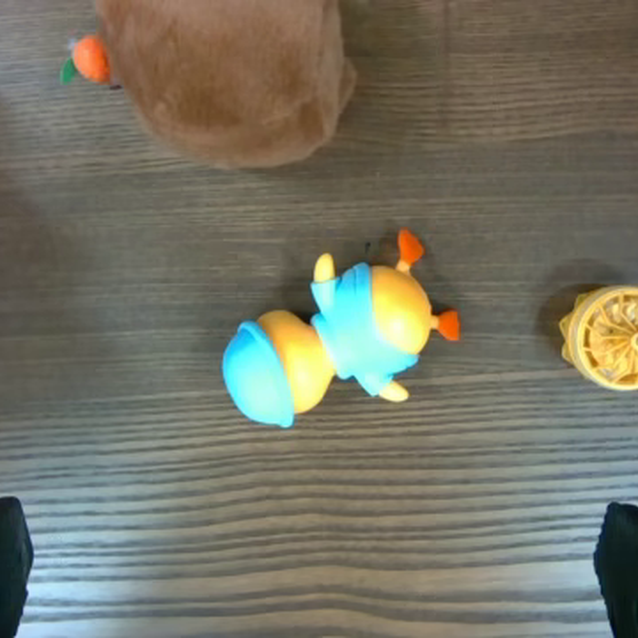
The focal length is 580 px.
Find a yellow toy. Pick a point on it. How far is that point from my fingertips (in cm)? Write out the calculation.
Where the fingertips would meet: at (315, 528), depth ≈ 9.5 cm
Yellow toy: at (619, 328), depth ≈ 27.3 cm
Forward = object depth - fingertip depth = 27.3 - 9.5 = 17.8 cm
Right of the fingertips ≈ 14.5 cm
Down from the fingertips ≈ -2.9 cm
Distance = √(forward² + right² + down²) = √(17.8² + 14.5² + (-2.9)²) = 23.1 cm
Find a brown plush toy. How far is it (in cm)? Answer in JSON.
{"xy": [229, 68], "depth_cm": 21.1}
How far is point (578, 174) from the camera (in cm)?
29.4
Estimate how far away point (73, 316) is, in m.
0.308
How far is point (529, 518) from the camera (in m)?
0.309
